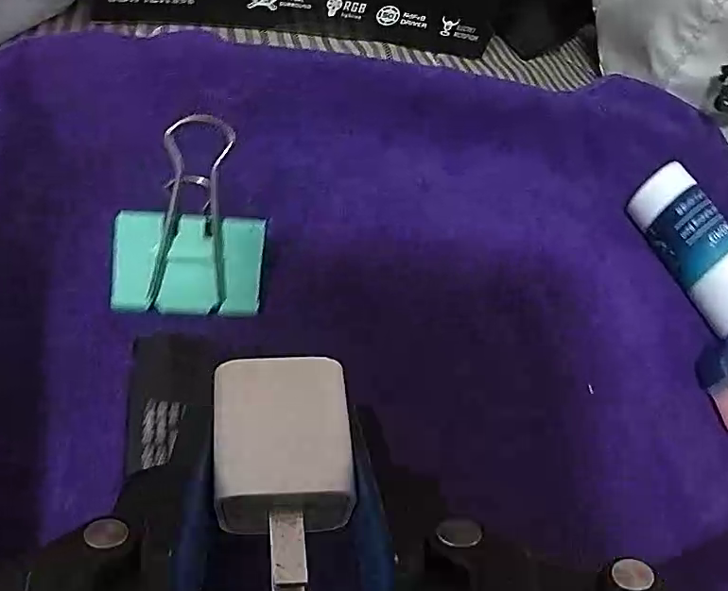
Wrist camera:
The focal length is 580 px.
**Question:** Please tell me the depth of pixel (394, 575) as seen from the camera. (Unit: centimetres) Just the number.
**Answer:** 7.5

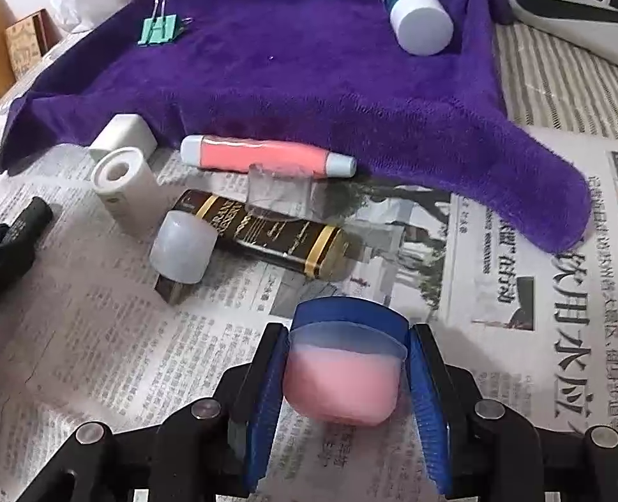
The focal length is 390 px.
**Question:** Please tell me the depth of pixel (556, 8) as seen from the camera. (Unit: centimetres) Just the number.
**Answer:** 20.1

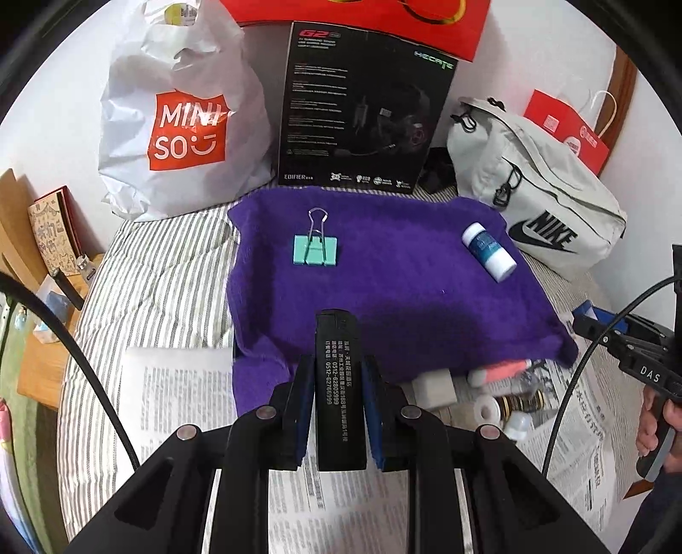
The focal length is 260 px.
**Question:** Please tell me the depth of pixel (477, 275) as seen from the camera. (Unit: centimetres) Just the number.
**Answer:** 28.6

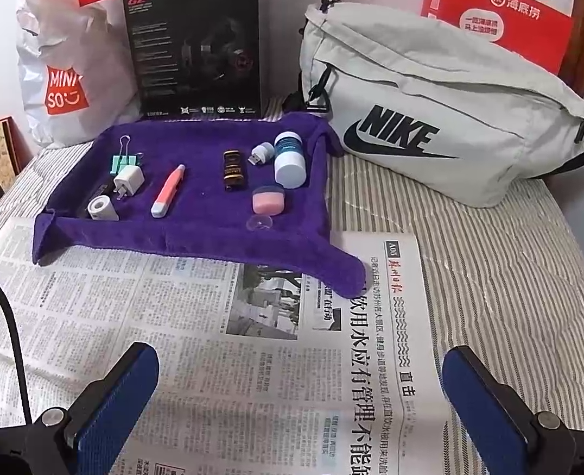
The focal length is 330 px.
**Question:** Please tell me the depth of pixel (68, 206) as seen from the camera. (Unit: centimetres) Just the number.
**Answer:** 35.8

